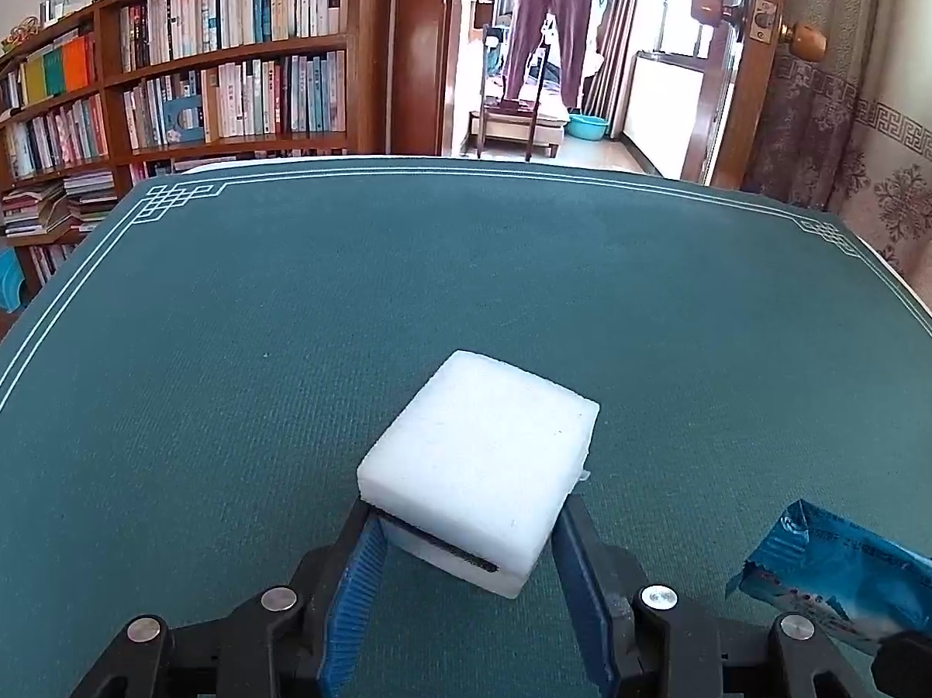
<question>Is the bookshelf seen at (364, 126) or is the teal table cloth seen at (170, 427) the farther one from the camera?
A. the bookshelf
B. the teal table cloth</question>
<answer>A. the bookshelf</answer>
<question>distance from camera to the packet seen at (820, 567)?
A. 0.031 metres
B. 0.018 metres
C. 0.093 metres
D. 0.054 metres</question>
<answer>C. 0.093 metres</answer>
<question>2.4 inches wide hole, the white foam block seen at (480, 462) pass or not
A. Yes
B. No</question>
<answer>A. Yes</answer>
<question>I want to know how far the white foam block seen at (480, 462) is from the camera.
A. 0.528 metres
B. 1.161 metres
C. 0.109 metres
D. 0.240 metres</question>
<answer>C. 0.109 metres</answer>
